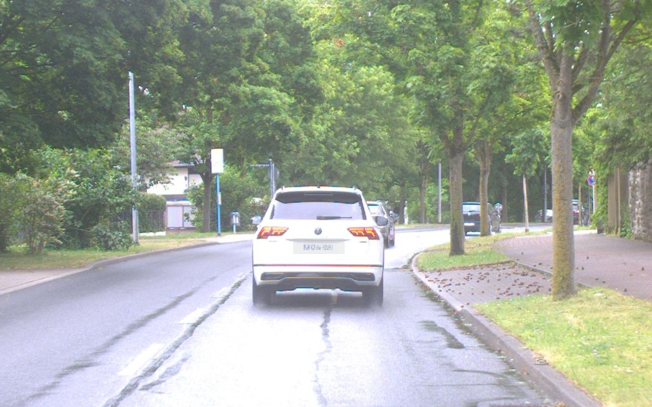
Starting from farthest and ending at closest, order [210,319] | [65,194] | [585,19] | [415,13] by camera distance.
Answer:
1. [65,194]
2. [415,13]
3. [210,319]
4. [585,19]

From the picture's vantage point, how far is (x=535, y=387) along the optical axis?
14591 mm

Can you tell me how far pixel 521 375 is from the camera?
15.6 metres

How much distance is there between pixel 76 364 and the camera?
16.5m

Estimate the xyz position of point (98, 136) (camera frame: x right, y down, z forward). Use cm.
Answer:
(-476, -139, 3777)

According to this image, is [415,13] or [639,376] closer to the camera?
[639,376]

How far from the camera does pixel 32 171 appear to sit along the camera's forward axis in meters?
41.9

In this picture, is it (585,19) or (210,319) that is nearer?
(585,19)

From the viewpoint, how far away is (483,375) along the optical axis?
1585 cm

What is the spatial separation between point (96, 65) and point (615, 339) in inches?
798

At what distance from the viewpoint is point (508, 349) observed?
18067 millimetres

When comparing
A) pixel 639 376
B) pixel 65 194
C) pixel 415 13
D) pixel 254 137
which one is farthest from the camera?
pixel 254 137

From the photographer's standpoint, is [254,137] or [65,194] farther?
[254,137]

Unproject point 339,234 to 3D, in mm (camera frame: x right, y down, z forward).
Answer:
(181, 408, 23807)

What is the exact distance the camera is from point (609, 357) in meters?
15.2

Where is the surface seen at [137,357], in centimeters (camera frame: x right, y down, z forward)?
(-170, 139, 1630)

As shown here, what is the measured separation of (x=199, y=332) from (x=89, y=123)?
61.8 ft

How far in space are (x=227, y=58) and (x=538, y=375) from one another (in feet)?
129

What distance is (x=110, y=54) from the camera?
35710 millimetres

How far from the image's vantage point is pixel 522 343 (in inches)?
710

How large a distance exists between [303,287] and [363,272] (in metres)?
0.82

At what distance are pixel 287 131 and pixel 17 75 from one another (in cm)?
3514

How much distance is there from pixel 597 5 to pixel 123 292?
11.2 meters
